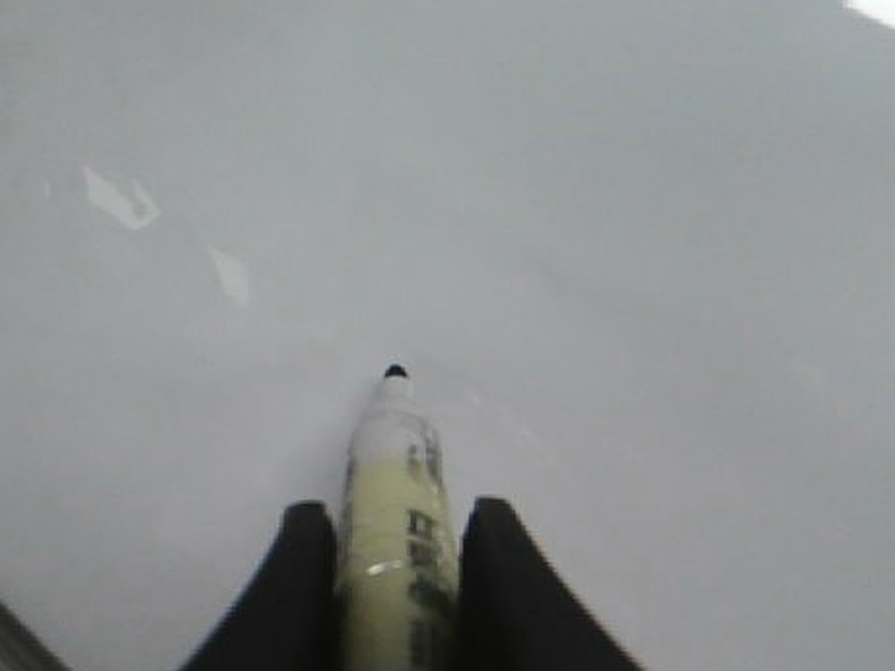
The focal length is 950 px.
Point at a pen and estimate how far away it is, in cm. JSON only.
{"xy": [397, 553], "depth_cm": 10.1}
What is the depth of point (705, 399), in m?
0.185
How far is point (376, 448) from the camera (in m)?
0.116
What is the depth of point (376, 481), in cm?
11.0
